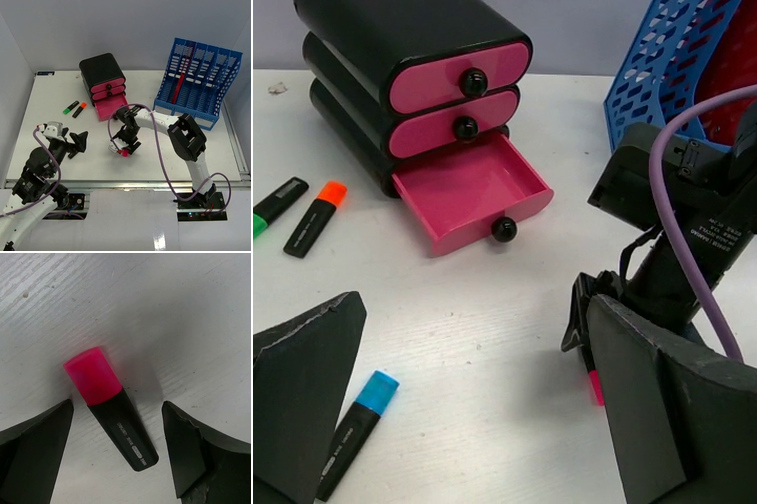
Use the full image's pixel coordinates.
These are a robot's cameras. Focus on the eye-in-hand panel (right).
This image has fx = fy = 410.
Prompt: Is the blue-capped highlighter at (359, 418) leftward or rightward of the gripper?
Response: Left

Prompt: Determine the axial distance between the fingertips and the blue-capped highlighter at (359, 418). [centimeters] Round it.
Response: Approximately 3 centimeters

